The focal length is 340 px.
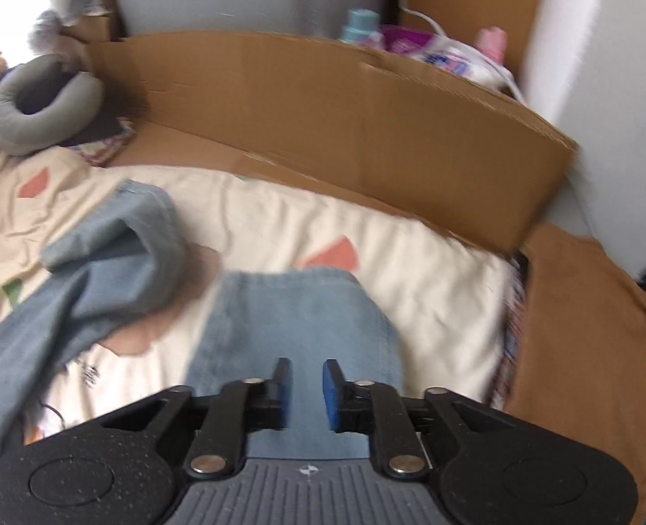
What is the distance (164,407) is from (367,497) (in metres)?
0.05

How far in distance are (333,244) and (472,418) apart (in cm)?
35.1

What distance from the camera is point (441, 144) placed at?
0.34 meters

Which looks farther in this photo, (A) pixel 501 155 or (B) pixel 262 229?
(B) pixel 262 229

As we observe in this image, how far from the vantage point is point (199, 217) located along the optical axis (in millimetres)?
445

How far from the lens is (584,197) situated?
0.959 ft

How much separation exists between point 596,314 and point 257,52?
0.51 metres

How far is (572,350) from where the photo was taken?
22.0 centimetres

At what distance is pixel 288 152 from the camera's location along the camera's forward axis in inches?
20.30

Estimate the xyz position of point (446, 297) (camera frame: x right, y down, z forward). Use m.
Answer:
(0.140, 0.038, 0.367)

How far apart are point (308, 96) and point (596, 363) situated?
0.45 meters

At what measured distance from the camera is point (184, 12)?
41.7 cm

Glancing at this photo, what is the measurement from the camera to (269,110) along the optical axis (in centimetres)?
47.1

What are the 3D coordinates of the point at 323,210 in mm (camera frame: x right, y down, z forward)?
(1, -70, 453)

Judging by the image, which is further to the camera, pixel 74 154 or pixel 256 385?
pixel 74 154

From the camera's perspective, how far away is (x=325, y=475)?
0.05 meters

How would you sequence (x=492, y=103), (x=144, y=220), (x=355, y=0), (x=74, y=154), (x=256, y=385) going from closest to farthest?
(x=256, y=385) < (x=492, y=103) < (x=144, y=220) < (x=355, y=0) < (x=74, y=154)
